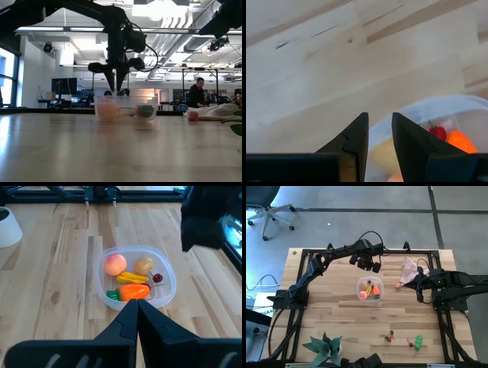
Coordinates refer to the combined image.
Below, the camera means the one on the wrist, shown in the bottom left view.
Q1. How far laterally do the gripper fingers have to travel to be aligned with the tan potato at x=143, y=265? No need to be exact.
A1. Right 41 mm

Q2. For the next grasp on the small red cherry at x=157, y=278, shift left or shift right?
A2. Right

Q3. Sighting down the gripper, is the orange carrot at x=134, y=291 within 50 mm of that line? Reply YES or NO.
A3. NO

